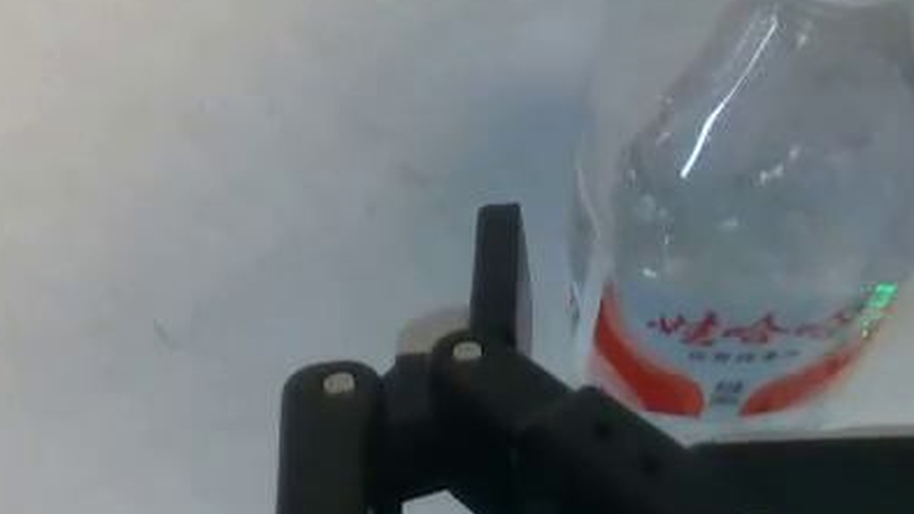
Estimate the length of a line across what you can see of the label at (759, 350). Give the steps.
Real span ≈ 5.0 cm
Edge pixels: (594, 349), (861, 351)
Span in pixels = √((861 - 594)² + (351 - 349)²) = 267 px
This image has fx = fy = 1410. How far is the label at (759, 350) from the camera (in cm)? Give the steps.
Distance from the camera = focal length · real span / span in pixels = 1410 · 5.0 / 267 = 26.4 cm
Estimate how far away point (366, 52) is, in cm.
26.7
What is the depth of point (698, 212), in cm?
22.7
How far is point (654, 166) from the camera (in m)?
0.225
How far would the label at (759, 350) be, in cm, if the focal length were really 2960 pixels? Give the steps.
Distance from the camera = focal length · real span / span in pixels = 2960 · 5.0 / 267 = 55.4 cm
